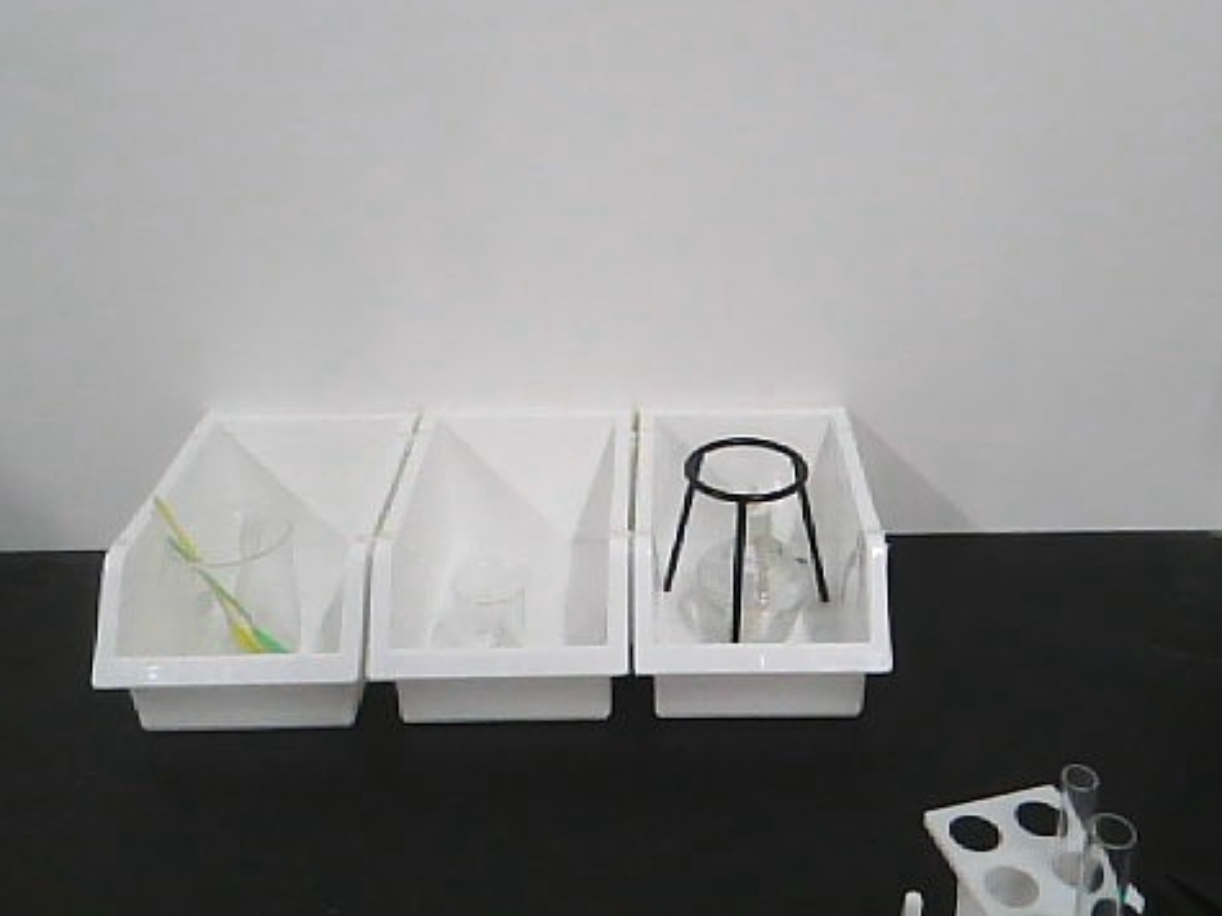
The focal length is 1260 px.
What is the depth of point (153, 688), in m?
0.757
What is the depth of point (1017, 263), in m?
0.896
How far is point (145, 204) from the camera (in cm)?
87.1
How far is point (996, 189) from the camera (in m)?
0.876
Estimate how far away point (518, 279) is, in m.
0.895
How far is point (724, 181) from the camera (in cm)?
87.2
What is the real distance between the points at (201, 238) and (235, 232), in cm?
2.6
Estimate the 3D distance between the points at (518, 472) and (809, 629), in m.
0.244
